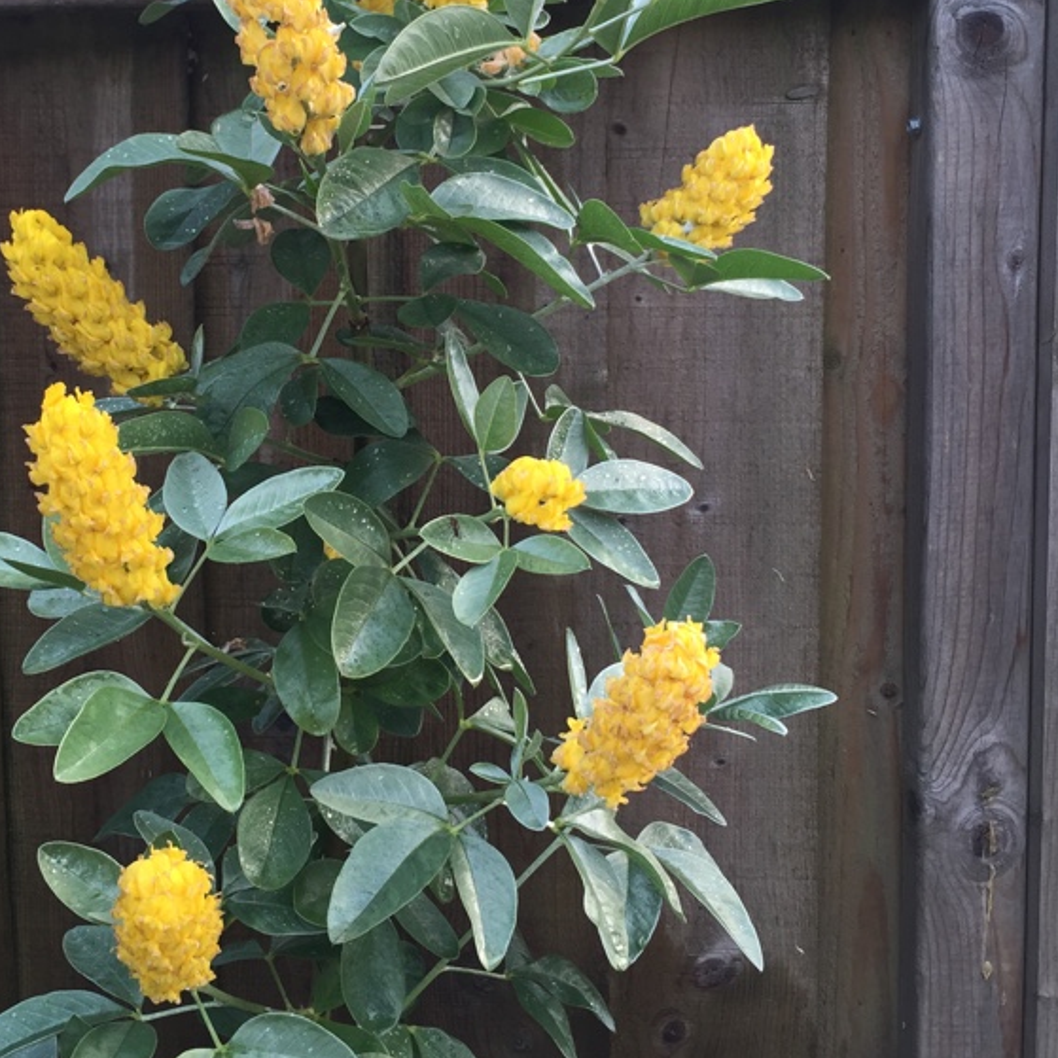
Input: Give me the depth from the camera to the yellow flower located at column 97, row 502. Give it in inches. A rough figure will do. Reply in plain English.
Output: In this image, the depth of the yellow flower located at column 97, row 502 is roughly 40in.
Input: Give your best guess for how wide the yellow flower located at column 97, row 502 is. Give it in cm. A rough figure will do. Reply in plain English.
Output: Side to side, the width of the yellow flower located at column 97, row 502 is about 5cm.
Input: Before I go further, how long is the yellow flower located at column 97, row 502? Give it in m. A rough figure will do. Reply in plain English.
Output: The length of the yellow flower located at column 97, row 502 is about 0.12m.
